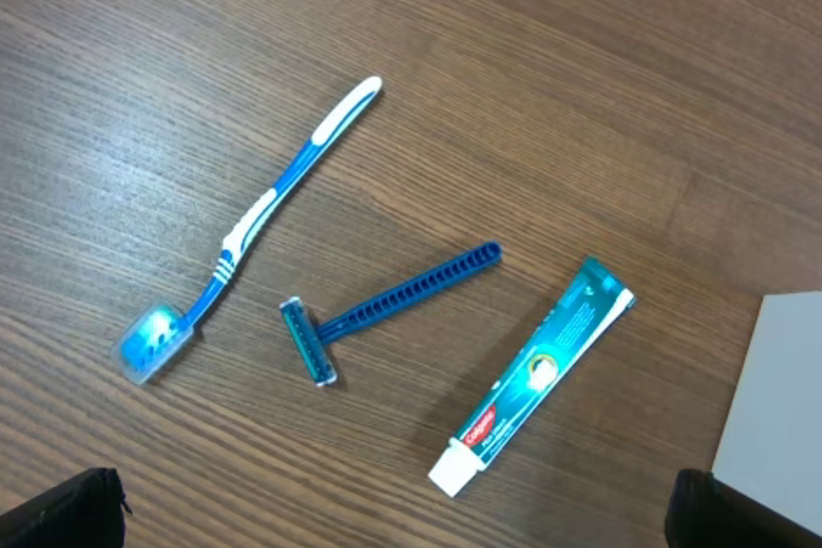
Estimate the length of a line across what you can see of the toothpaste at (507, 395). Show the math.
Actual span ≈ 14.1 cm
Edge pixels: (433, 479), (613, 277)
Span in the image = sqrt((613 - 433)^2 + (479 - 277)^2) = 271 px
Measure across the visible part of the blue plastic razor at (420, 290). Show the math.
Actual span ≈ 11.1 cm
Edge pixels: (297, 347), (500, 254)
Span in the image = sqrt((500 - 297)^2 + (347 - 254)^2) = 223 px
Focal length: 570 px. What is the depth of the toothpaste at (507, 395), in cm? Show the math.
Depth = focal length * actual span / span in the image = 570 * 14.1 / 271 = 29.7 cm
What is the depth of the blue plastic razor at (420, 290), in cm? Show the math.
Depth = focal length * actual span / span in the image = 570 * 11.1 / 223 = 28.4 cm
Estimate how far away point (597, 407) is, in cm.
30.1
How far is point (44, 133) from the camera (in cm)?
27.0
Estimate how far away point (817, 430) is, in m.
0.253
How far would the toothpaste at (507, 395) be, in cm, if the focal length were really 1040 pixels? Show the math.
Depth = focal length * actual span / span in the image = 1040 * 14.1 / 271 = 54.1 cm
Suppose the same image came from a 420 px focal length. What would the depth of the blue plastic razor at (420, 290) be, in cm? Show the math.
Depth = focal length * actual span / span in the image = 420 * 11.1 / 223 = 20.9 cm
